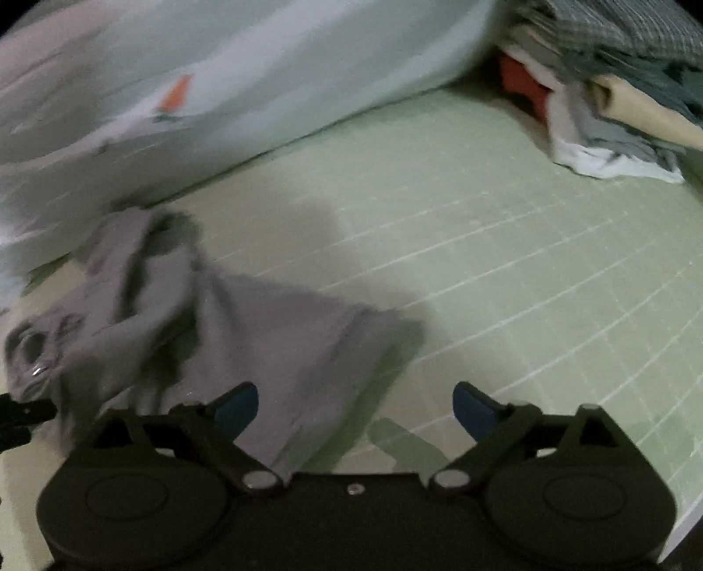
Please report the distance between the lens and the surface at 549,363. Give it in mm.
Answer:
206 mm
Please report the distance between the lens and the surface at 373,165. Give it in mm.
Answer:
376 mm
Please report the distance between the lens and the surface at 548,71. Give it in mm.
Answer:
308 mm
Please report the distance between the lens and the surface at 424,82. Give it in mm.
Answer:
430 mm
Please report the distance between the lens and the surface at 279,176. Give it in mm.
Answer:
403 mm
Please report the distance between the lens and the surface at 623,267. Give it in mm.
Answer:
233 mm
How far away does the surface at 353,184 sit from the point where this was shot? Give it in mm.
Answer:
360 mm
